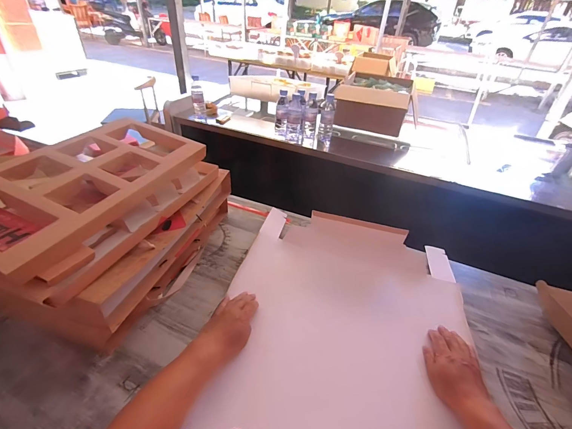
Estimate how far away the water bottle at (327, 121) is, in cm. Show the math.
Edges: (329, 93), (324, 150)
True span ≈ 23.5 cm
Apparent span = √((329 - 324)² + (150 - 93)²) = 57 px
Focal length ≈ 290 px
Distance from the camera = focal length · true span / apparent span = 290 · 23.5 / 57 = 119.6 cm
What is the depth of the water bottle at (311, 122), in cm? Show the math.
Edges: (314, 92), (306, 145)
True span ≈ 22.3 cm
Apparent span = √((314 - 306)² + (145 - 92)²) = 54 px
Distance from the camera = focal length · true span / apparent span = 290 · 22.3 / 54 = 119.8 cm
